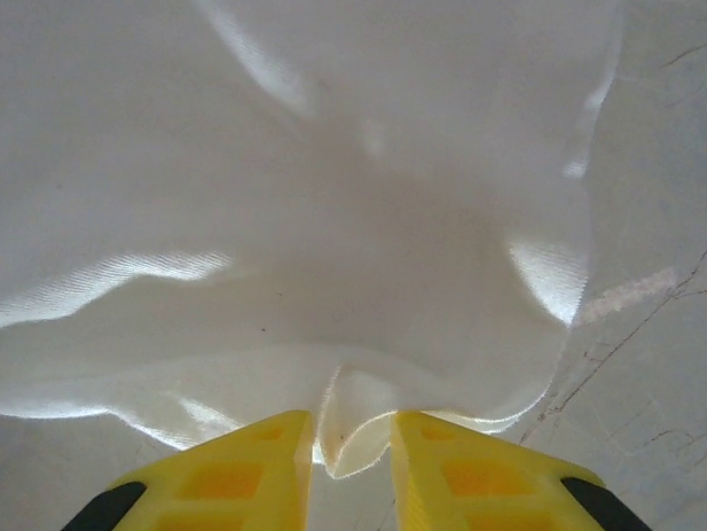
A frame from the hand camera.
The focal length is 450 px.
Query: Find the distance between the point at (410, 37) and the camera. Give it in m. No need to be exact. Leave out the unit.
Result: 0.10
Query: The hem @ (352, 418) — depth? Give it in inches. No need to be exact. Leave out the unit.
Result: 4
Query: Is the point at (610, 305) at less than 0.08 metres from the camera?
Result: No.
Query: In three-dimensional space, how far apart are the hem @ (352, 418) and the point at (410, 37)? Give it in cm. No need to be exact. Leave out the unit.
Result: 9
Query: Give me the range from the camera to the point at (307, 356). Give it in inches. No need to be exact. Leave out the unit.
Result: 4
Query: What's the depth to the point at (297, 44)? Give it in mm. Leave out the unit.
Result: 102
